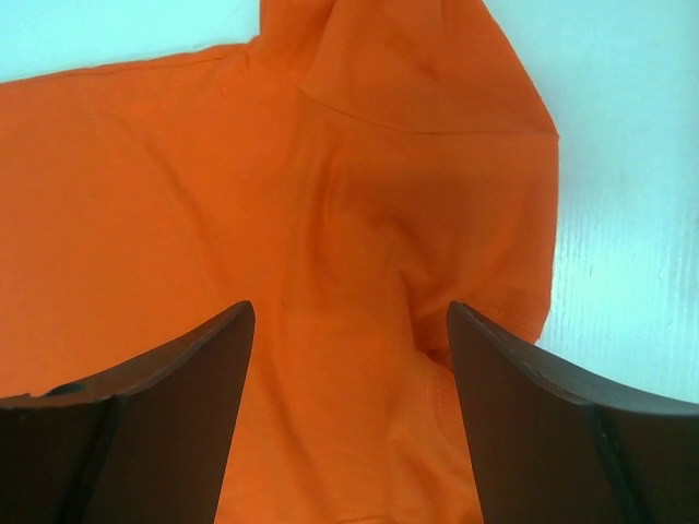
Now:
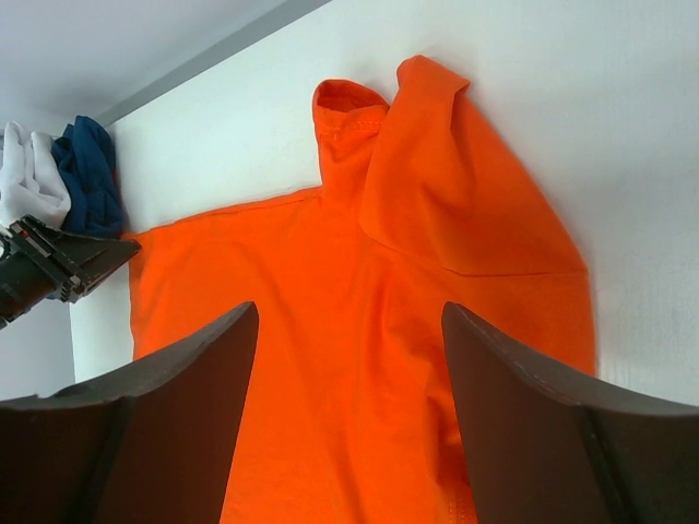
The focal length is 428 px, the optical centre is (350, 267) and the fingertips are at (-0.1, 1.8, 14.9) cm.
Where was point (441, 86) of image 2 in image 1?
out of view
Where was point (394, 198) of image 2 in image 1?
[359, 54]
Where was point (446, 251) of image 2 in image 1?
[413, 116]
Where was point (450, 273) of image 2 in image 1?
[417, 139]
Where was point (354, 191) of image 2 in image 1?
[300, 47]
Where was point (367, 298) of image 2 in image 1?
[311, 174]
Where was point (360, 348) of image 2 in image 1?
[299, 234]
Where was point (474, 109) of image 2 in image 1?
out of view
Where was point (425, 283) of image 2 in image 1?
[387, 152]
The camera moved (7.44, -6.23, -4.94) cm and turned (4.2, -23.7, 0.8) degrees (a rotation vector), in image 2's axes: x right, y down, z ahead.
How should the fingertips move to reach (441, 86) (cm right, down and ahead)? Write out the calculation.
Same point in image 1: out of view, so can't triangulate
Depth ≈ 24.9 cm
Right of the camera ≈ 5.3 cm
Down from the camera ≈ -10.7 cm
From the fingertips = (right, down, depth) − fingertips = (5.3, -10.7, 24.9) − (-0.1, 1.8, 14.9) = (5.4, -12.5, 10.0) cm
Between the fingers? no
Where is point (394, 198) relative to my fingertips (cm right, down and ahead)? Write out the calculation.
Same point in image 1: (359, 54)
Lens distortion: small
With the camera's turn undone = (359, 54) rotated by (-4.2, 23.7, -0.8) degrees = (542, 72)
Shift in x = 542 − 394 = 148 px
Pixels from centre = 542 − 350 = 192 px
Depth = (focal length × move right − pixels from centre × move ahead) ÷ shift = (428 × 7.44 − 192 × (-4.94)) ÷ 148 = (3184.32 − (-948.48)) ÷ 148 = 4132.8 ÷ 148 = 27.9 cm
Right of the camera = (x − centre x) × depth ÷ focal length = (394 − 350) × 27.9 ÷ 428 = 2.9 cm
Down from the camera = (y − centre y) × depth ÷ focal length = (198 − 267) × 27.9 ÷ 428 = -4.5 cm
From the fingertips = (right, down, depth) − fingertips = (2.9, -4.5, 27.9) − (-0.1, 1.8, 14.9) = (3.0, -6.3, 13.0) cm
Between the fingers? no
